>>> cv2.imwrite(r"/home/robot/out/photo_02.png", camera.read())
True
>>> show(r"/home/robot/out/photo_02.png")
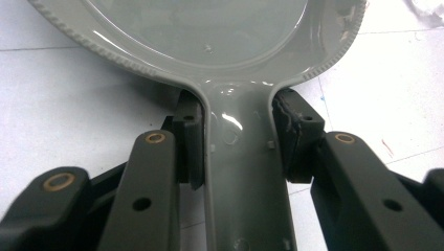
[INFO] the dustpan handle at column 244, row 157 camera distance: 87 mm
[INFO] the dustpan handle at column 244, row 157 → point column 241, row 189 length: 12 mm
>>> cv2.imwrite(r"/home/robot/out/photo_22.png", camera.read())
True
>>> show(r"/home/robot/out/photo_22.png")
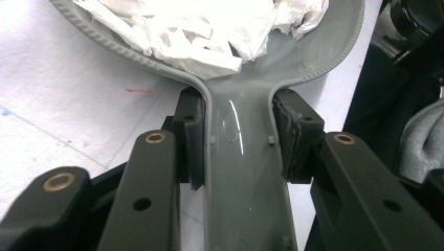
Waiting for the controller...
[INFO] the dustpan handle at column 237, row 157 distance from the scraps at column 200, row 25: 64 mm
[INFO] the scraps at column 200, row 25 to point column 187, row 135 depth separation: 28 mm
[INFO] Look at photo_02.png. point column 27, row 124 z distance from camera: 92 mm
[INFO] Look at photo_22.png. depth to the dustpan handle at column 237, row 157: 85 mm
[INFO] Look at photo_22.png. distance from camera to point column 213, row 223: 75 mm
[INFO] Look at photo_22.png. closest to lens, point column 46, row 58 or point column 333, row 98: point column 46, row 58
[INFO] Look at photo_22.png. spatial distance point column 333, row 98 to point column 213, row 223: 121 mm
